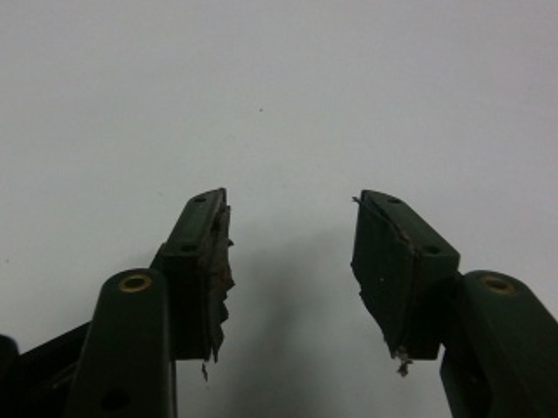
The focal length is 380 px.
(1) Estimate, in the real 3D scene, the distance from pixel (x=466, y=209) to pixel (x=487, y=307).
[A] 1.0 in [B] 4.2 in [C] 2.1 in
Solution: B
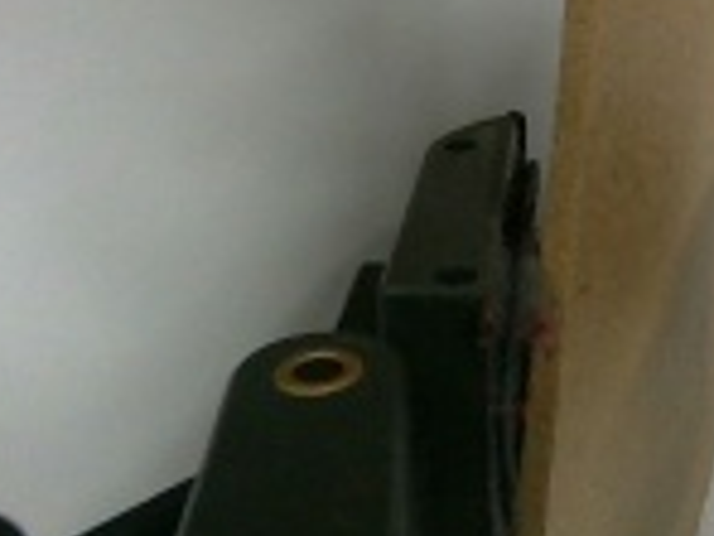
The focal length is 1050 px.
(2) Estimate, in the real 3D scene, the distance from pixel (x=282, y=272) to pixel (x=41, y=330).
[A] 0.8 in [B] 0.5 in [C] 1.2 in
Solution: C
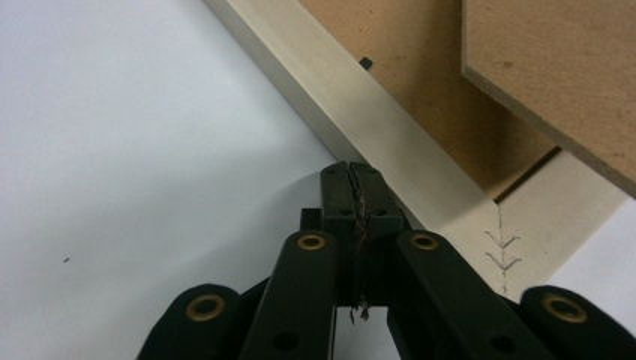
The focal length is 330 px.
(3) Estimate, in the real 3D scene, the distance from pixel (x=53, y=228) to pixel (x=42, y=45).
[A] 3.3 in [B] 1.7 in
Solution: A
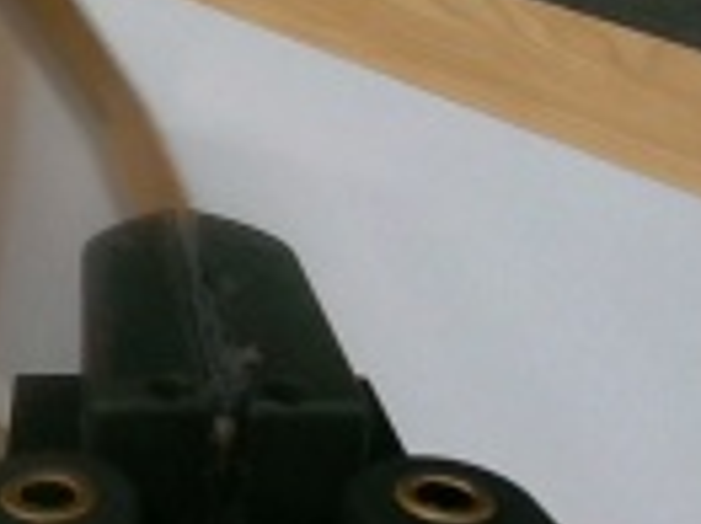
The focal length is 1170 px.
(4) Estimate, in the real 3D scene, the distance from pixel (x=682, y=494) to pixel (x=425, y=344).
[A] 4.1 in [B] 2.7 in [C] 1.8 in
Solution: B
